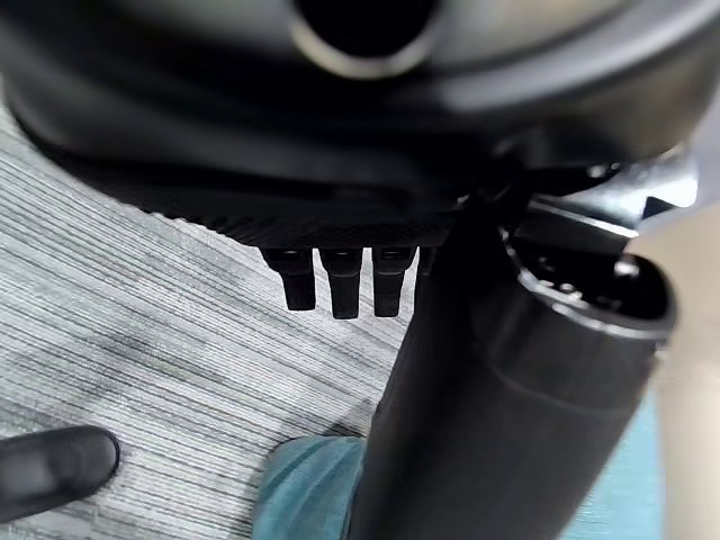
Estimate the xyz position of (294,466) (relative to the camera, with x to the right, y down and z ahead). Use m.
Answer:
(-0.105, 0.233, 0.435)

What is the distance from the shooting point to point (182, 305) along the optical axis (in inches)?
19.77

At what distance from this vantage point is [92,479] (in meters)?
0.385

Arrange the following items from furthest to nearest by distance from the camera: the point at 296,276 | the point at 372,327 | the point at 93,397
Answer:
1. the point at 372,327
2. the point at 93,397
3. the point at 296,276

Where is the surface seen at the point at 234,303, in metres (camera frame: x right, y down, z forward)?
(-0.224, 0.031, 0.537)

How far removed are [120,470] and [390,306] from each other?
46.6 cm

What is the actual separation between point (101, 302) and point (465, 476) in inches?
21.46

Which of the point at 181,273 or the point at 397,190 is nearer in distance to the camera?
the point at 397,190

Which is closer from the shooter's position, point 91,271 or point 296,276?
point 296,276

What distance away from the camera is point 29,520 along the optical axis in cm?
36.4

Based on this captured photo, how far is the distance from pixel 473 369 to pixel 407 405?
2.1cm

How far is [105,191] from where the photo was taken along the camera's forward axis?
63 mm

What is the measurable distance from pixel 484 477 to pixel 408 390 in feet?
0.071

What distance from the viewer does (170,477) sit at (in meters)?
0.441

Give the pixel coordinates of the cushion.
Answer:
(309, 491)

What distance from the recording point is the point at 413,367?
75mm

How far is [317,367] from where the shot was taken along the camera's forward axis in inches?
22.63

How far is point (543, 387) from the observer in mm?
57
